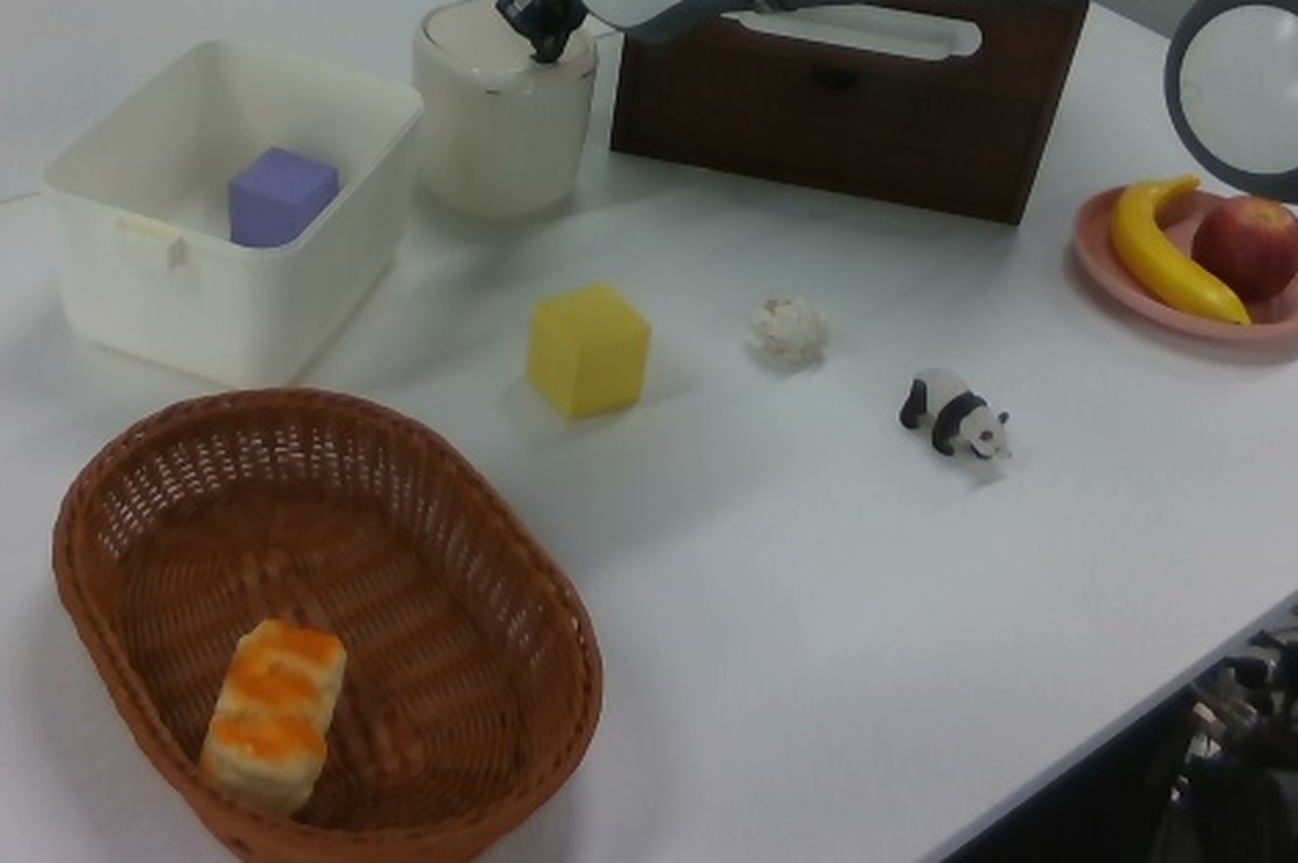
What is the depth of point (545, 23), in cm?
121.3
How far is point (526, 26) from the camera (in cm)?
117.1
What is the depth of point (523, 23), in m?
1.163
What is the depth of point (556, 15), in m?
1.200
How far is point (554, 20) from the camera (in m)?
1.208
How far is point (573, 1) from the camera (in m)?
1.170
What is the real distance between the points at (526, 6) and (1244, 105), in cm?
59.1
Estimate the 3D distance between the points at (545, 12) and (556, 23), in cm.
1.9
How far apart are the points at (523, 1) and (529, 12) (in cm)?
1.3
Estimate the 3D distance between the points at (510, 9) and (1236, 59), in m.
0.592
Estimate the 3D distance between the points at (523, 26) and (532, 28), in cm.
1.8
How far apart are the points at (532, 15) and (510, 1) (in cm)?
1.9
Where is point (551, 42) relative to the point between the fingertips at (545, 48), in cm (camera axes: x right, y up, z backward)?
0.4, 0.2, 2.5
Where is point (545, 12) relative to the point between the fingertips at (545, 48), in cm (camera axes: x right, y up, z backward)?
0.0, 2.2, 4.6
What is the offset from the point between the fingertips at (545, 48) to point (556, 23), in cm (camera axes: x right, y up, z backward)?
0.7, 1.2, 6.1
